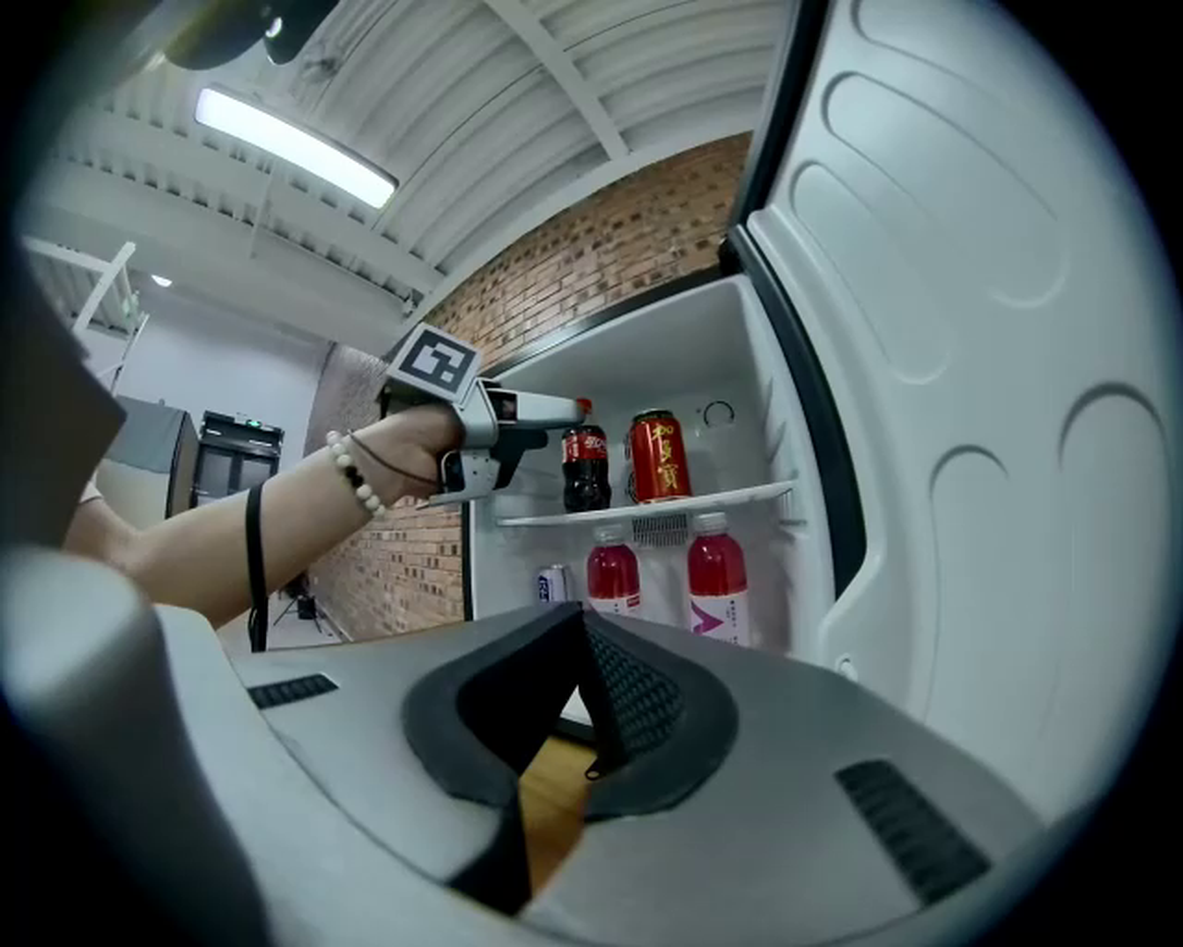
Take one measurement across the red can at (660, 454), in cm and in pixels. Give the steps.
Physical size ≈ 5.9 cm
Edges: (633, 459), (682, 451)
Apparent size = √((682 - 633)² + (459 - 451)²) = 50 px
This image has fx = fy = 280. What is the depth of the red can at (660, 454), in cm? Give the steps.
Distance from the camera = focal length · physical size / apparent size = 280 · 5.9 / 50 = 33.0 cm
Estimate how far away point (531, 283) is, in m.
1.032
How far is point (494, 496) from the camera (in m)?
0.381
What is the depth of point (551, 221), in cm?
106.6
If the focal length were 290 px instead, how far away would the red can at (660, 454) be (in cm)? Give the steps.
Distance from the camera = focal length · physical size / apparent size = 290 · 5.9 / 50 = 34.2 cm
